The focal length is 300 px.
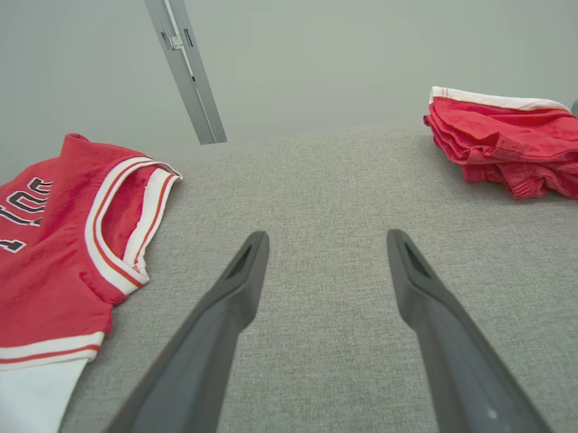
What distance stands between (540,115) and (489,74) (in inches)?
20.03

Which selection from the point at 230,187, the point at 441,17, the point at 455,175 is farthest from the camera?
the point at 441,17

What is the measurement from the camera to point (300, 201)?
0.28 metres

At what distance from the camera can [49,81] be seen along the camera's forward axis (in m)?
0.74

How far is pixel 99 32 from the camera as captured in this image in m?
0.67

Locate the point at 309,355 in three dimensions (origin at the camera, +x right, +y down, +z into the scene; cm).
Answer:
(1.2, 8.2, 17.4)

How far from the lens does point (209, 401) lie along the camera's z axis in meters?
0.06

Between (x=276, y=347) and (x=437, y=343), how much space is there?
0.420ft

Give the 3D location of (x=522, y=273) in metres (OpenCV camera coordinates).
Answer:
(0.156, 0.039, 0.185)

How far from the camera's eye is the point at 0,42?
0.69 meters

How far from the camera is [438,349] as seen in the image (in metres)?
0.07

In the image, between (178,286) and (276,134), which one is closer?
(178,286)

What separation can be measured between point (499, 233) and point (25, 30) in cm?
96.4

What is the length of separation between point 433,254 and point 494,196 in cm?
9.4

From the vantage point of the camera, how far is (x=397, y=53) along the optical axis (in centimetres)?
66.2

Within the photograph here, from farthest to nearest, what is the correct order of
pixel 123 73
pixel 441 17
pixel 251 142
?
pixel 123 73
pixel 441 17
pixel 251 142

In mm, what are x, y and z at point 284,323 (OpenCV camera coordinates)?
(-3, 69, 191)

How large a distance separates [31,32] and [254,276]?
0.91 metres

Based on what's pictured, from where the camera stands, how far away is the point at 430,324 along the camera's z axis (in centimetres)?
7.5

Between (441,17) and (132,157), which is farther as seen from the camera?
(441,17)

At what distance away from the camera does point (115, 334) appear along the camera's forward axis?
20.8 cm

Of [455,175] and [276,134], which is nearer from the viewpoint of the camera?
[455,175]

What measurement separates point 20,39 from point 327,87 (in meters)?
0.70
